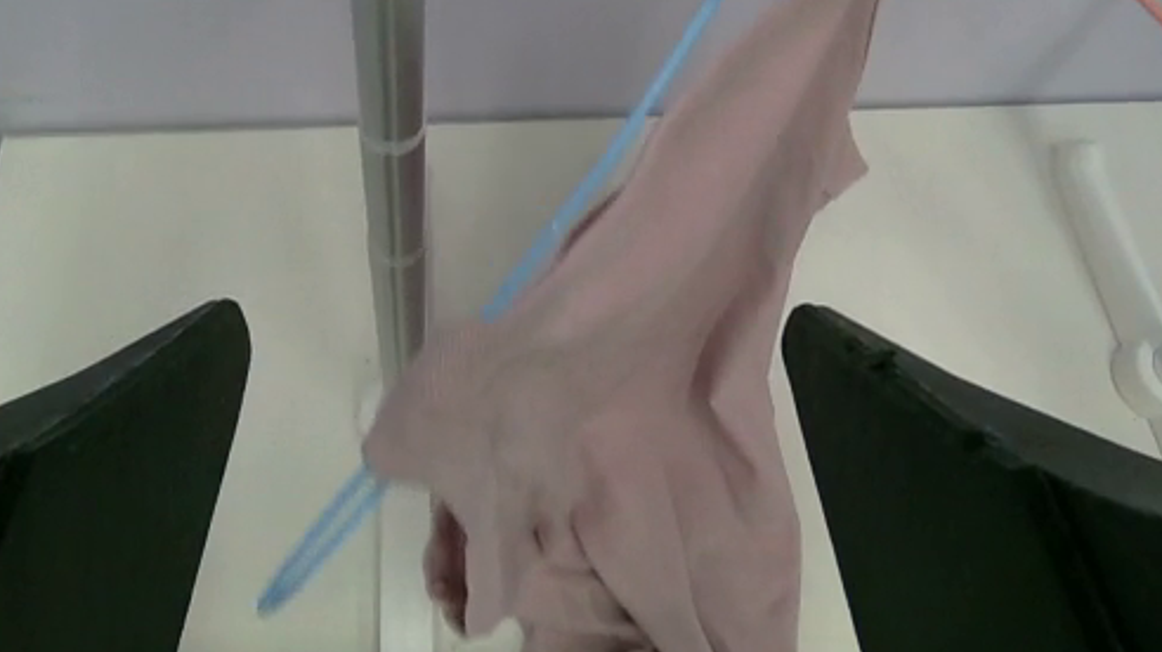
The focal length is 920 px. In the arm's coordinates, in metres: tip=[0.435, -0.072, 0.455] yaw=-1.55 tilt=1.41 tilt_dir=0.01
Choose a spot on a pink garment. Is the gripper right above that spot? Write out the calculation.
Pink garment: at (676, 629)
Spot straight below the gripper: (476, 583)
Gap right in the image ≈ 0.114 m
Gap up in the image ≈ 0.001 m
Image right, in the arm's axes = (cos(yaw), sin(yaw)) = (cos(-1.55), sin(-1.55)) = (0.021, -1.000)
Image up, in the arm's axes = (-sin(yaw), cos(yaw)) = (1.000, 0.021)
Move = gap right · image right + gap up · image up = 0.114 · (0.021, -1.000) + 0.001 · (1.000, 0.021) = (0.003, -0.114) m
Goal = tip + move = (0.435, -0.072) + (0.003, -0.114) = (0.438, -0.186) m
Length of the move = √(0.003² + (-0.114)²) = 0.114 m
Lined up (within 0.02 m)? 0.114 ≥ 0.02, so no
